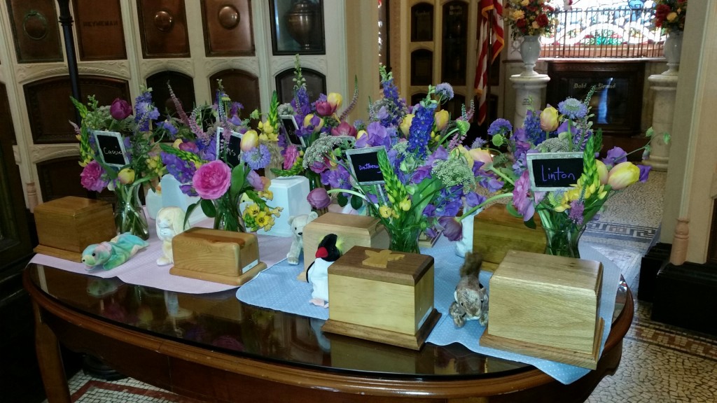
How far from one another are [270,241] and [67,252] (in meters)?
0.57

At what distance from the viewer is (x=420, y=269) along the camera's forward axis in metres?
1.06

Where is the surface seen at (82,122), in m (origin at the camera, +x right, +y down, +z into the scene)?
(-0.83, -0.24, 1.68)

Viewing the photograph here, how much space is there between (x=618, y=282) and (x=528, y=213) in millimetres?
366

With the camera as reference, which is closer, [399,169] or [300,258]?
[399,169]

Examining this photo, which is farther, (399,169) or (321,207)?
(321,207)

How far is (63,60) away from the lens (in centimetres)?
356

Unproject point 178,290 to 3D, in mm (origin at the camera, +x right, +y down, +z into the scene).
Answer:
(-432, 213, 1347)

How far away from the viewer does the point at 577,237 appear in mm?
1184

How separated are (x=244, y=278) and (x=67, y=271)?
519mm

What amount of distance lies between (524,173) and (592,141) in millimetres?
147

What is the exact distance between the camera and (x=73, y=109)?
11.9 ft

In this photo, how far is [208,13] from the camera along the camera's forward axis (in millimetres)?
3682

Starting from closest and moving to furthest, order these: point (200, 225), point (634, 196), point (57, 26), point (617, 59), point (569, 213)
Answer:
point (569, 213), point (200, 225), point (57, 26), point (634, 196), point (617, 59)

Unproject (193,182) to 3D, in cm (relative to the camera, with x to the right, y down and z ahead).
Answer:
(-40, -5, 136)

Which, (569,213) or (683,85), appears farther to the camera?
(683,85)

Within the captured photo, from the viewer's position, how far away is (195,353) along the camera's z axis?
111 centimetres

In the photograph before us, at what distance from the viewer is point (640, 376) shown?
211 cm

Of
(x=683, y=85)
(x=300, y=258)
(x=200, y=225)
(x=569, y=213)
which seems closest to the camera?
(x=569, y=213)

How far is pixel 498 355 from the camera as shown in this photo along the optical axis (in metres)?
1.02

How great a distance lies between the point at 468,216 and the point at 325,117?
21.8 inches

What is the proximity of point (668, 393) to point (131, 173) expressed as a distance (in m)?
1.96

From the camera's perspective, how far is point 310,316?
120cm
